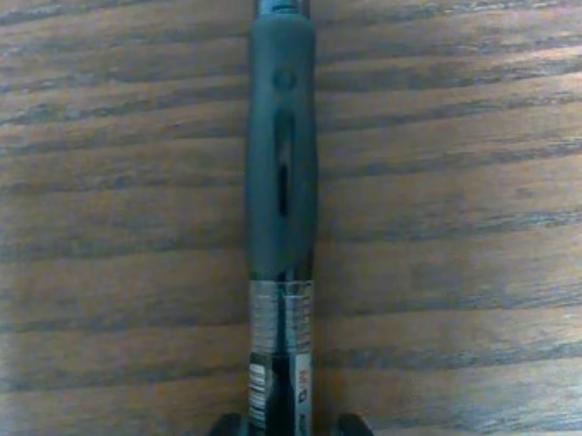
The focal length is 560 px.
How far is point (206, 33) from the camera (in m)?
0.095
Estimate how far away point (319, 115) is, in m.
0.096
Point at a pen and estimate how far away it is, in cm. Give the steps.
Pixel: (279, 154)
Endpoints: (247, 246), (312, 246)
Size in the image = 312 - 247 = 65 px
Real size ≈ 1.0 cm
Depth = focal length × real size / size in the image = 560 × 1.0 / 65 = 8.6 cm
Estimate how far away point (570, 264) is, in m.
0.099
